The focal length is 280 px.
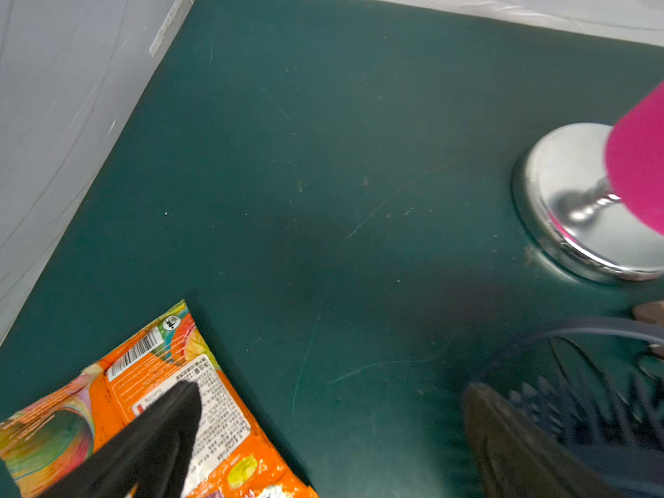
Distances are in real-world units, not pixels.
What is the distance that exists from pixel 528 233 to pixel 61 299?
0.387 metres

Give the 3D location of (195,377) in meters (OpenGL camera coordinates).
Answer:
(-0.092, -0.081, -0.190)

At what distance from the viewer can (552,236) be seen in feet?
0.744

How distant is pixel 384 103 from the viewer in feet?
0.943

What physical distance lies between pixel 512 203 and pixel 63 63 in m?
0.425

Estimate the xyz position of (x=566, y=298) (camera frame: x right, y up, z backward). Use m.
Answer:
(0.187, -0.037, -0.222)

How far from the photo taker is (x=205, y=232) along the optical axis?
239 millimetres

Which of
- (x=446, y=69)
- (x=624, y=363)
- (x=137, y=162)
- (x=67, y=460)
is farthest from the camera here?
(x=446, y=69)

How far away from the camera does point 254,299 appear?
222 millimetres

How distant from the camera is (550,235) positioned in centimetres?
22.8

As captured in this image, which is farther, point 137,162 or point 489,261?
point 137,162

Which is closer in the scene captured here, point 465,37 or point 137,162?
point 137,162

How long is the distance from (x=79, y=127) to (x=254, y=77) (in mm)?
178

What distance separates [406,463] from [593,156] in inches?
11.09

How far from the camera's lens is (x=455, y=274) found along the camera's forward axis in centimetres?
22.9

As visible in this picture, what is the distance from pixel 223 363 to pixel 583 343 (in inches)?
10.66

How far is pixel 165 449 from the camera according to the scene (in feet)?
0.251

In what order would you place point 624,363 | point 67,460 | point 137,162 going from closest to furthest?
point 67,460 → point 624,363 → point 137,162

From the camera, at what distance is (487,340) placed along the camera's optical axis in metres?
0.212

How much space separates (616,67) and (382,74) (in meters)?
0.267

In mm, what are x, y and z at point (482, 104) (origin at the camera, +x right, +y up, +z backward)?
(157, 142, -288)

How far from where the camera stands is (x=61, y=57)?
9.79 inches
